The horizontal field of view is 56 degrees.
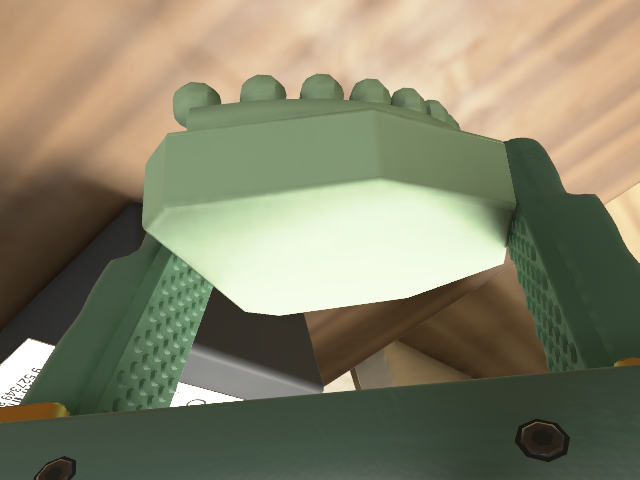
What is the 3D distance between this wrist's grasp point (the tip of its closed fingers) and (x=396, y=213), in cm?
3.9

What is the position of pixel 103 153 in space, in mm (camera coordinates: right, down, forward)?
(-91, -36, 255)

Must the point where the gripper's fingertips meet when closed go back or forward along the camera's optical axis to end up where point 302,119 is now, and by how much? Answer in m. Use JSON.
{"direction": "back", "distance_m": 0.043}

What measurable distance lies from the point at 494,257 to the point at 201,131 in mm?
72

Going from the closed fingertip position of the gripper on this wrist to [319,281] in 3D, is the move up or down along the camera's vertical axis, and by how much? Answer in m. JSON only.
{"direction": "down", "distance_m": 0.020}

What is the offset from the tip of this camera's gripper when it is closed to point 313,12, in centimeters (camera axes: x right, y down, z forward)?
(-1.0, -7.7, 7.9)

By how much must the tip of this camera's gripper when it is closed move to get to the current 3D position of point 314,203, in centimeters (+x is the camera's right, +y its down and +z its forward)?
(-0.8, 0.3, -4.5)

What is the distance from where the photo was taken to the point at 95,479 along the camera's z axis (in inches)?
2.51

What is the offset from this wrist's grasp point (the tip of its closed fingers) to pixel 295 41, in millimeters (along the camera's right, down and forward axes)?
(-17, -68, 86)

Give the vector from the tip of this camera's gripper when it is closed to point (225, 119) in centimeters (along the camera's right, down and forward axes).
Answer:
(-2.5, -1.3, -3.7)

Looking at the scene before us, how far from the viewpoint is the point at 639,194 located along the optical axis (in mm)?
441

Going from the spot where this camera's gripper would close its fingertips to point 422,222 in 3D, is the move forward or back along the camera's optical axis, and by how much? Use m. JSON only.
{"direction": "back", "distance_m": 0.034}

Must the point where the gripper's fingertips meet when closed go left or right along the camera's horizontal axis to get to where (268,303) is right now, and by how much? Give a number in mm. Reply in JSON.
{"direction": "left", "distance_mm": 21}

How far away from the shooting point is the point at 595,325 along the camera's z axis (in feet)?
0.280

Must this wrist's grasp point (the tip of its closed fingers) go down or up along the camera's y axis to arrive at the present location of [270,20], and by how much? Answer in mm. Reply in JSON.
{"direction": "up", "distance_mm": 73}

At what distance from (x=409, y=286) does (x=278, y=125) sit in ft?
0.210

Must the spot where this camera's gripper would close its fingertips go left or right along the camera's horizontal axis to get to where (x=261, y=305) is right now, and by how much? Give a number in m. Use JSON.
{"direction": "left", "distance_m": 0.023}

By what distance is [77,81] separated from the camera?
0.229m

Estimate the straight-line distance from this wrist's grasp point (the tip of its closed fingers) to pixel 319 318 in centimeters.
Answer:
24.2

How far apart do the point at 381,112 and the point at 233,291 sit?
0.210 feet
